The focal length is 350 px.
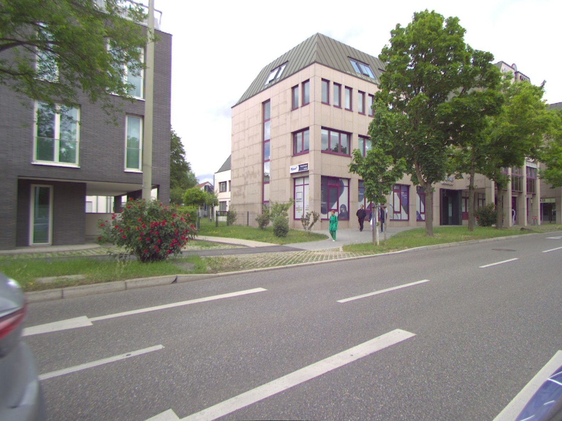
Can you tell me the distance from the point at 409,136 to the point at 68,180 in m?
16.9

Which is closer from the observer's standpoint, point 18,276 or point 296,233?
point 18,276

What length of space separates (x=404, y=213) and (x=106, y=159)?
23241 mm

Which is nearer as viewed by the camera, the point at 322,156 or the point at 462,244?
the point at 462,244

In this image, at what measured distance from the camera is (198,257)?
1001 centimetres

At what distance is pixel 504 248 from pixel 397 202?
50.8 ft

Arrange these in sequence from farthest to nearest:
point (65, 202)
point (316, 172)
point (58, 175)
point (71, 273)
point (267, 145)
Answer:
point (267, 145) → point (316, 172) → point (65, 202) → point (58, 175) → point (71, 273)

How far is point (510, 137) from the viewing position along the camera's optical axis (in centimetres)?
2184

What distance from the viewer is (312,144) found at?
23678 mm

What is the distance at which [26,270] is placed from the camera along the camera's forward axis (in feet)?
23.0

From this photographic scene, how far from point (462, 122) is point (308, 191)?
402 inches

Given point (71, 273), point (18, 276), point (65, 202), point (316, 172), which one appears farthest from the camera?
point (316, 172)

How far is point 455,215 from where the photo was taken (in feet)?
113

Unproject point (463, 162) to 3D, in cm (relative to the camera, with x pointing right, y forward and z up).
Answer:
(1216, 2320, 309)

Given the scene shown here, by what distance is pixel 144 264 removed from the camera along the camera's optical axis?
25.1 feet

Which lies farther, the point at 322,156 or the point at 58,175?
the point at 322,156

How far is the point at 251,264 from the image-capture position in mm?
9287

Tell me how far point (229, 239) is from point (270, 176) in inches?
377

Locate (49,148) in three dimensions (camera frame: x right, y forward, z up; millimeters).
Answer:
(-9964, 14920, 2554)

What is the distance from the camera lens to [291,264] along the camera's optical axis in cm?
919

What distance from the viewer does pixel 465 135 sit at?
19685mm

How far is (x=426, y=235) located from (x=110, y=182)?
16023 millimetres

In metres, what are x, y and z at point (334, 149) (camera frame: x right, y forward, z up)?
(3.99, 25.80, 4.35)
